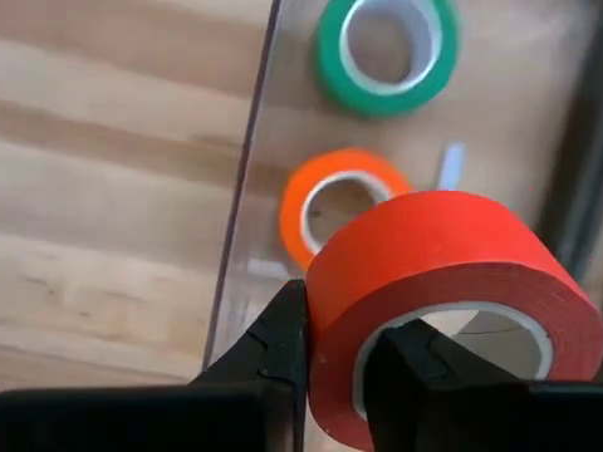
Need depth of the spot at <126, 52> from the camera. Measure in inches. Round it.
about 7 inches
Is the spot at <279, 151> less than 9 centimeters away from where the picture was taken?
no
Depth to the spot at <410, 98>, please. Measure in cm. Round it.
about 18 centimeters
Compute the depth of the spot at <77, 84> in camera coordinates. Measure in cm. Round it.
about 19 centimeters
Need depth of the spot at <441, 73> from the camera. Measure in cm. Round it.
about 17 centimeters
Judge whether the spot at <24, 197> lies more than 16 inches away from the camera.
no
